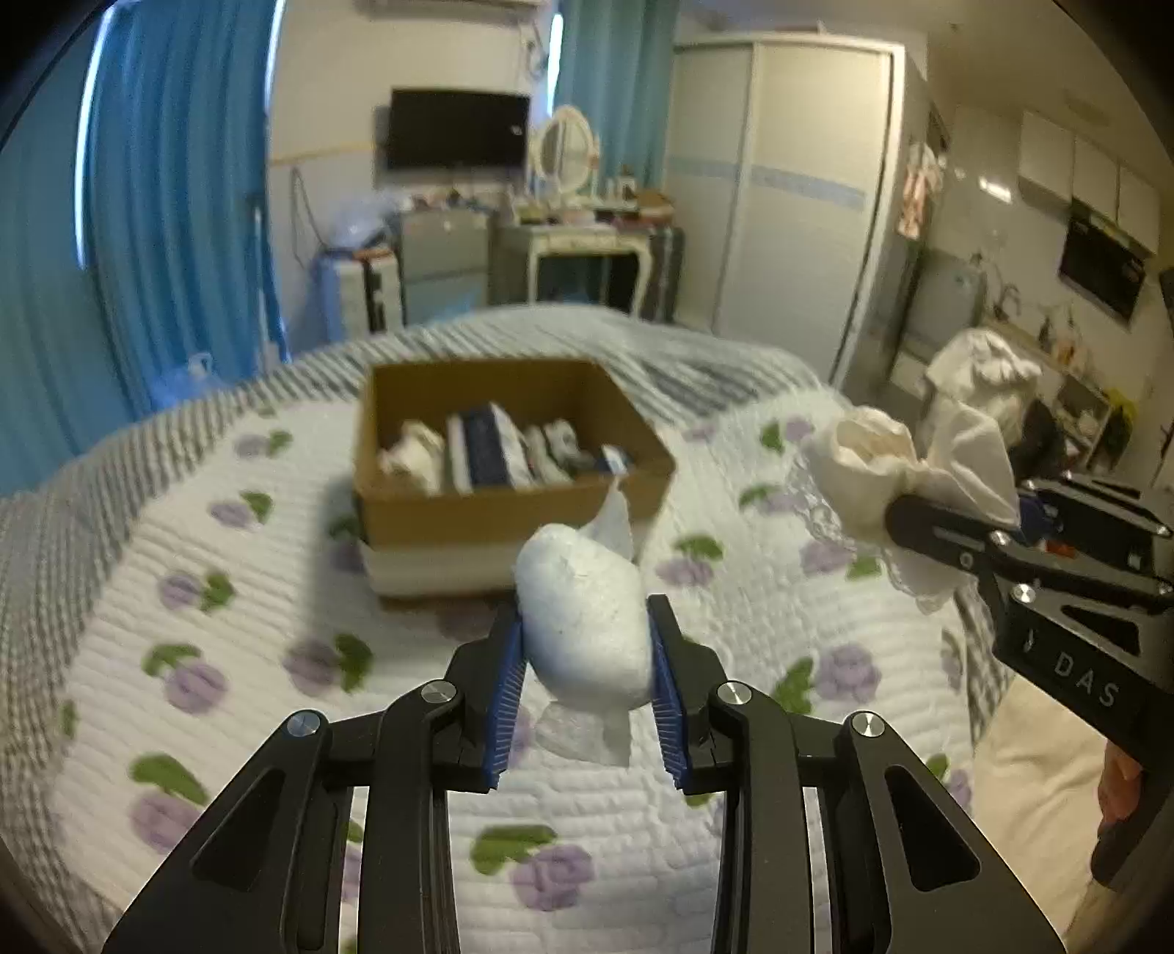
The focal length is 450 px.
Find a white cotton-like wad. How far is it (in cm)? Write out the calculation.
Position in the image: (580, 588)
Edges: (523, 638), (648, 621)
Size in pixels = sqrt((648 - 523)**2 + (638 - 621)**2) = 126 px
Actual size ~ 2.9 cm
Distance = focal length * actual size / size in pixels = 450 * 2.9 / 126 = 10.4 cm
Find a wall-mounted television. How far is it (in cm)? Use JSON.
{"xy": [438, 127], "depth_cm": 148.0}
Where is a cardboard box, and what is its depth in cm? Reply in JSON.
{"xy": [450, 544], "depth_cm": 26.4}
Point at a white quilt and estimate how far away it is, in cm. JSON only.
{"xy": [234, 614], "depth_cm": 24.8}
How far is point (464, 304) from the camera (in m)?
1.845
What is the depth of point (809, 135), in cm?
146.9
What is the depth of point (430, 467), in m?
0.319
